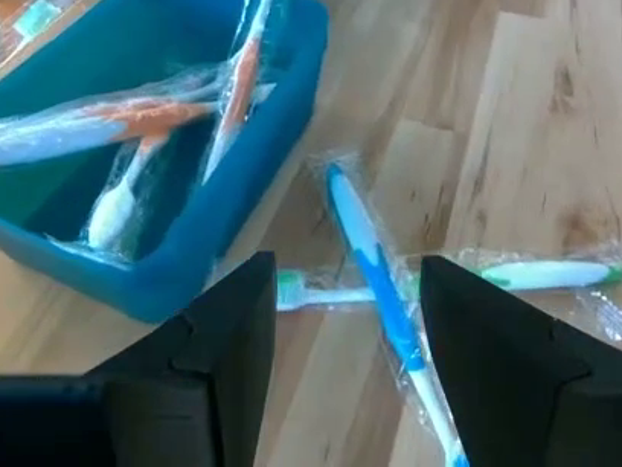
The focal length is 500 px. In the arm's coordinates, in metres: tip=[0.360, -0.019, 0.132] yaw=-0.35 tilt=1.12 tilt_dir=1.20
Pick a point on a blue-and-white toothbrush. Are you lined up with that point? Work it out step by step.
Blue-and-white toothbrush: pixel (351, 212)
Where the gripper would land if it went straight down: (315, 453)
Gap right in the picture ≈ 0.019 m
Gap up in the picture ≈ 0.108 m
Picture right, in the arm's axes = (cos(yaw), sin(yaw)) = (cos(-0.35), sin(-0.35)) = (0.939, -0.343)
Picture up, in the arm's axes = (-sin(yaw), cos(yaw)) = (0.343, 0.939)
Move = gap right × picture right + gap up × picture up = 0.019 × (0.939, -0.343) + 0.108 × (0.343, 0.939) = (0.055, 0.095) m
New position = tip + move = (0.360, -0.019) + (0.055, 0.095) = (0.415, 0.076) m
Length of the move = √(0.055² + 0.095²) = 0.110 m
Lined up (within 0.02 m)? 0.110 ≥ 0.02, so no
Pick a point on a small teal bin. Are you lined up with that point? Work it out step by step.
Small teal bin: pixel (162, 22)
Where the gripper would land if it went straight down: (315, 453)
Gap right in the picture ≈ -0.097 m
Gap up in the picture ≈ 0.234 m
Picture right, in the arm's axes = (cos(yaw), sin(yaw)) = (cos(-0.35), sin(-0.35)) = (0.939, -0.343)
Picture up, in the arm's axes = (-sin(yaw), cos(yaw)) = (0.343, 0.939)
Move = gap right × picture right + gap up × picture up = -0.097 × (0.939, -0.343) + 0.234 × (0.343, 0.939) = (-0.011, 0.253) m
New position = tip + move = (0.360, -0.019) + (-0.011, 0.253) = (0.349, 0.234) m
Length of the move = √((-0.011)² + 0.253²) = 0.253 m
Lined up (within 0.02 m)? 0.253 ≥ 0.02, so no
